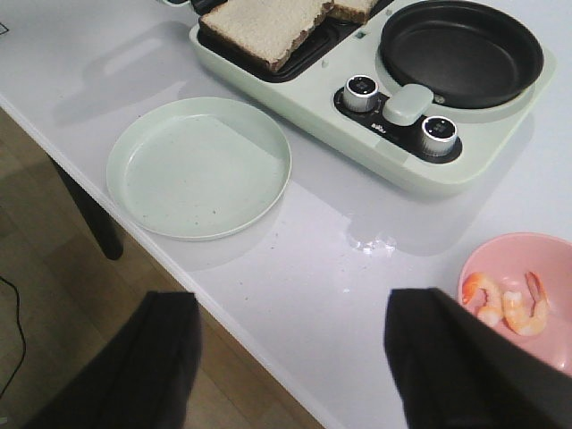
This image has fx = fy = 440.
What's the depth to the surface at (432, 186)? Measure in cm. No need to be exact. around 39 centimeters
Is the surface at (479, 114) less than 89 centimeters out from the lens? yes
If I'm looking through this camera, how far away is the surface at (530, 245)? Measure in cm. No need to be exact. around 36 centimeters
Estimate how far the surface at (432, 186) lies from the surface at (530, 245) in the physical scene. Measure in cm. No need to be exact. around 9 centimeters
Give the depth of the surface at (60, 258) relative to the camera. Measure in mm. around 1293 millimeters
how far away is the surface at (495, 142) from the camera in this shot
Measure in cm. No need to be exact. around 41 centimeters
